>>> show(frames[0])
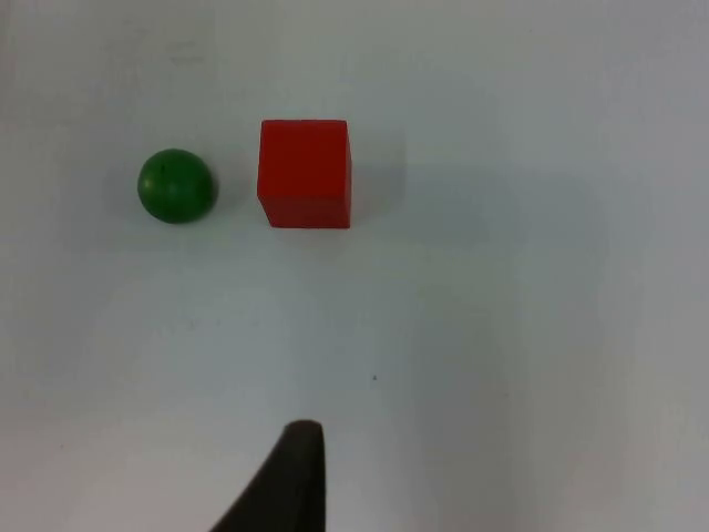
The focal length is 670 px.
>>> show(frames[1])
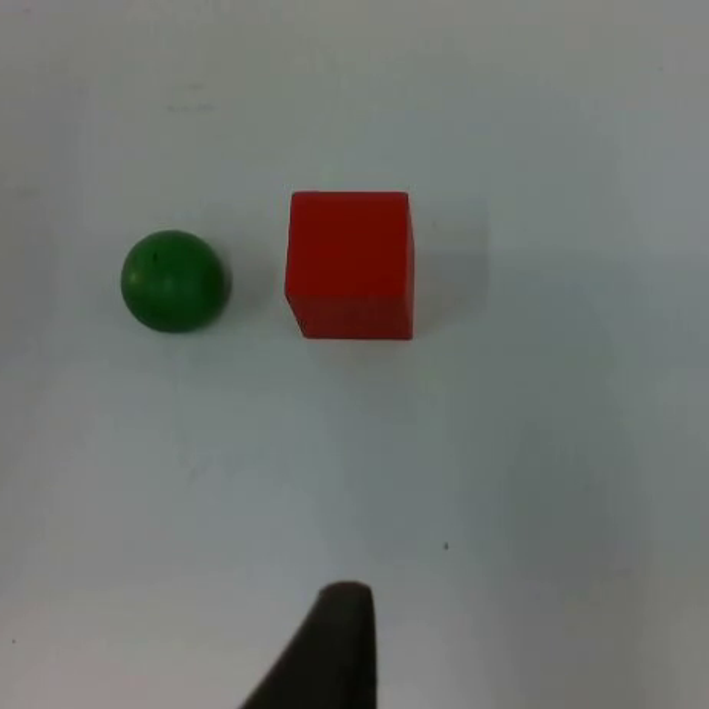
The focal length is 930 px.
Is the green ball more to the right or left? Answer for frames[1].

Left.

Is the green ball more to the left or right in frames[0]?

Left.

